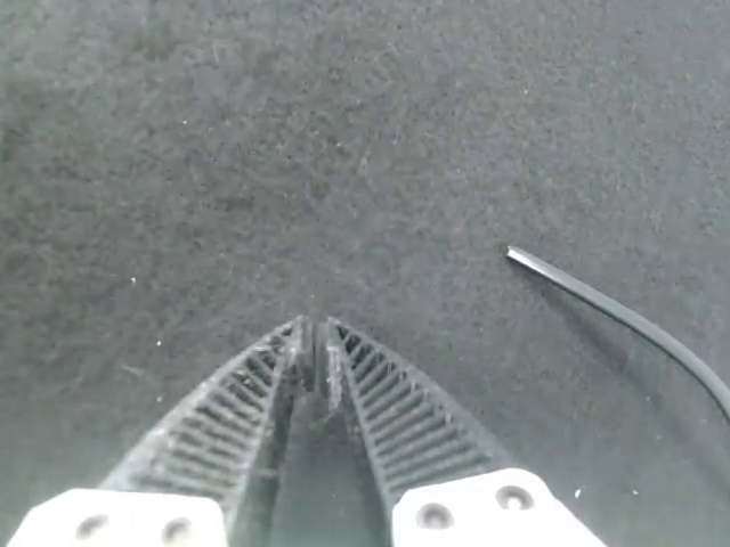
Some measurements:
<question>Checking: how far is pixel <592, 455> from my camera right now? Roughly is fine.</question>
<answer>~6 inches</answer>
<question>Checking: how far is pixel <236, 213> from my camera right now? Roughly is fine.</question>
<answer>~6 inches</answer>
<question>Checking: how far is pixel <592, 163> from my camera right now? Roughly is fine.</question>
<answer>~7 inches</answer>
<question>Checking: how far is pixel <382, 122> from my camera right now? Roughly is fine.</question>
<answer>~6 inches</answer>
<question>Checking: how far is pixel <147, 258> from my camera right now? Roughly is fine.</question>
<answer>~6 inches</answer>
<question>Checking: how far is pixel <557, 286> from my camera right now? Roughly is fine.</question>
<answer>~6 inches</answer>
